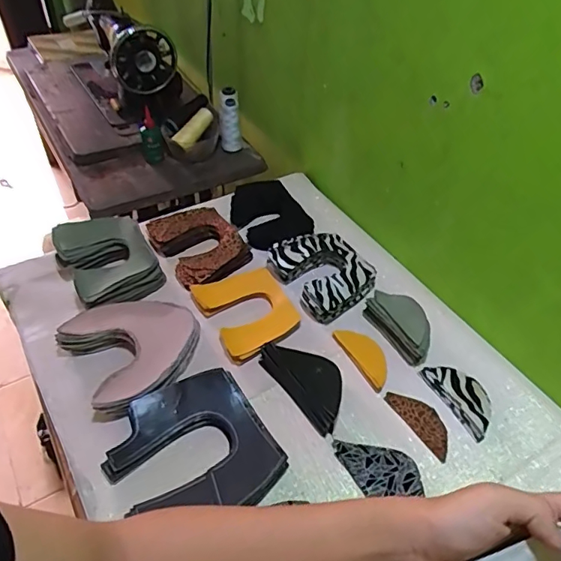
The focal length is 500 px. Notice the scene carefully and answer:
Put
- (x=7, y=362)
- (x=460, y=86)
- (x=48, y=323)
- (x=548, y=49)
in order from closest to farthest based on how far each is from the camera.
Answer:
(x=548, y=49) < (x=460, y=86) < (x=48, y=323) < (x=7, y=362)

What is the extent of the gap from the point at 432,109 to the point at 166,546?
2.108 ft

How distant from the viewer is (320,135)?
0.99 meters

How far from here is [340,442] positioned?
2.069ft

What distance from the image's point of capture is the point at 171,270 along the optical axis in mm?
889

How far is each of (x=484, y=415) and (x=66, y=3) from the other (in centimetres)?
242.7

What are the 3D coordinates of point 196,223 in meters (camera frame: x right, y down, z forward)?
(-0.151, -0.104, 0.908)

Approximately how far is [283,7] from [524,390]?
2.831 feet

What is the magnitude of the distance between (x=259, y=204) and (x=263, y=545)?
2.369ft

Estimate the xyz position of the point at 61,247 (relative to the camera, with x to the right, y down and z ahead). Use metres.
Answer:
(-0.356, -0.053, 0.815)

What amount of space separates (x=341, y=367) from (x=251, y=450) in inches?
7.07

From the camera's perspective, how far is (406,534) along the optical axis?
0.31 meters

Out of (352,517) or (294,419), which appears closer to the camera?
(352,517)

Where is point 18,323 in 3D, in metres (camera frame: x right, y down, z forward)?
(-0.413, 0.068, 0.791)

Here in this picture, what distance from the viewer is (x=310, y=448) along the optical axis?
0.64 m

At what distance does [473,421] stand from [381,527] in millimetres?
397

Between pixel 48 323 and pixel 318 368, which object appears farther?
pixel 48 323

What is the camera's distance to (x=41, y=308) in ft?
2.62

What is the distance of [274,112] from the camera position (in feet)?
3.71

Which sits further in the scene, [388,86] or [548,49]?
[388,86]

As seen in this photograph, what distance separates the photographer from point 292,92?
107.5 centimetres

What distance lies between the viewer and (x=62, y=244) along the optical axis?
819mm

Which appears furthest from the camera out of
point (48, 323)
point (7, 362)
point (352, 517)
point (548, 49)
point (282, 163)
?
point (7, 362)
